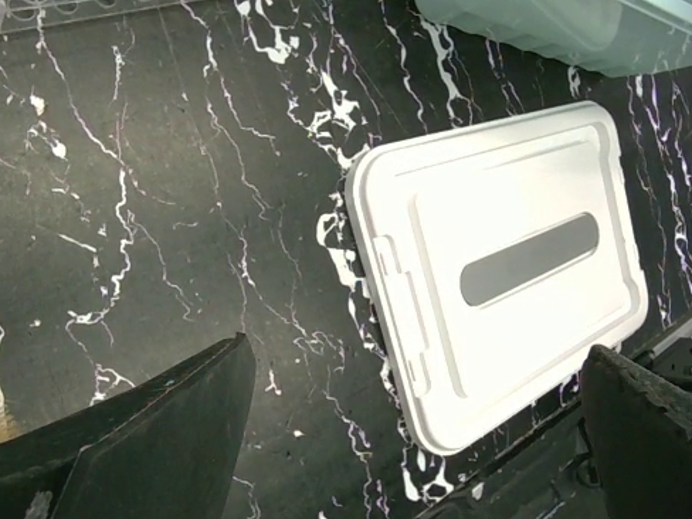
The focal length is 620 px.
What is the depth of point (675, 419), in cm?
9.4
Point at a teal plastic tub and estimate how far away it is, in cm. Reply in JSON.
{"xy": [672, 4], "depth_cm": 36.7}
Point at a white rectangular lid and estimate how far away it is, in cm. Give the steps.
Location: (488, 204)
Edges: (473, 127), (532, 401)
Size in pixels = √((532 - 473)² + (401 - 127)²) = 280 px
Actual size ≈ 21.1 cm
Distance = focal length × actual size / size in pixels = 620 × 21.1 / 280 = 46.7 cm
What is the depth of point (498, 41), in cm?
46.4
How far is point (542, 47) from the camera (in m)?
0.475
